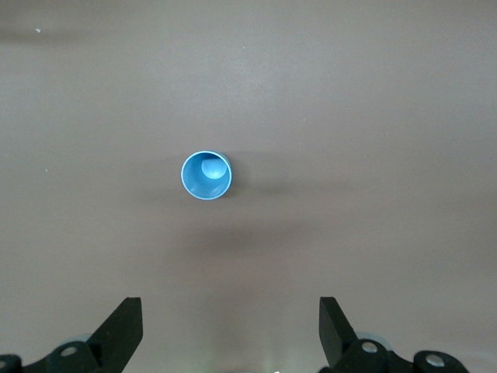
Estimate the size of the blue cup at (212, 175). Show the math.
Actual size ≈ 8.9 cm
Edges: (181, 175), (231, 175)
Size in pixels = 231 − 181 = 50 px
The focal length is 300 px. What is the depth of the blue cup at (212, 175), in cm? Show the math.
Depth = focal length × actual size / size in pixels = 300 × 8.9 / 50 = 53.4 cm
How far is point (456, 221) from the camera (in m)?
0.592
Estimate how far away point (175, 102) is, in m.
0.542
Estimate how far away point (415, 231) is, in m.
0.597
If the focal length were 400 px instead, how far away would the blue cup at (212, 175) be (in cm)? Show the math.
Depth = focal length × actual size / size in pixels = 400 × 8.9 / 50 = 71.2 cm
